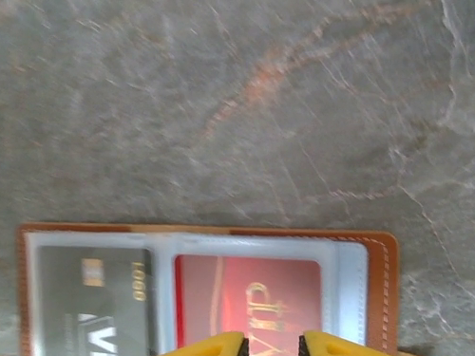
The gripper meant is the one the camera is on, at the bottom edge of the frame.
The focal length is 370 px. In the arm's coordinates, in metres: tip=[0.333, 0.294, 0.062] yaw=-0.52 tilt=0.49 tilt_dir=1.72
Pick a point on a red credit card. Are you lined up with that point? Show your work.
Red credit card: pixel (267, 298)
Spot straight below the gripper: (304, 306)
Error right in the image ~ -0.013 m
Error up in the image ~ 0.002 m
Image right, in the arm's axes = (cos(yaw), sin(yaw)) = (cos(-0.52), sin(-0.52)) = (0.868, -0.497)
Image up, in the arm's axes = (-sin(yaw), cos(yaw)) = (0.497, 0.868)
Move = error right * image right + error up * image up = -0.013 * (0.868, -0.497) + 0.002 * (0.497, 0.868) = (-0.010, 0.008) m
New position = tip + move = (0.333, 0.294) + (-0.010, 0.008) = (0.323, 0.302) m
Length of the move = sqrt((-0.010)**2 + 0.008**2) = 0.013 m
Lined up (within 0.02 m)? 0.013 < 0.02, so yes
